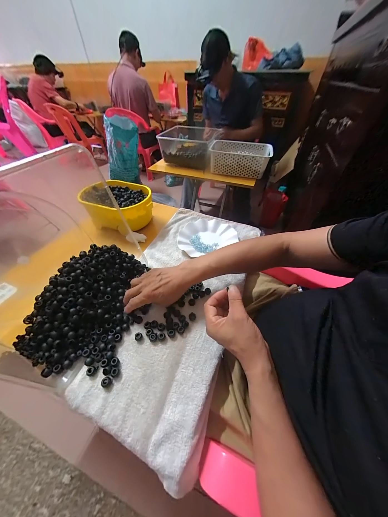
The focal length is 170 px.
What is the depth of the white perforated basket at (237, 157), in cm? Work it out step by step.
Edge pixels: (209, 148), (272, 156)
Real size ≈ 35.1 cm
Apparent size = √((272 − 209)² + (156 − 148)²) = 64 px
Depth = focal length × real size / apparent size = 170 × 35.1 / 64 = 93.2 cm
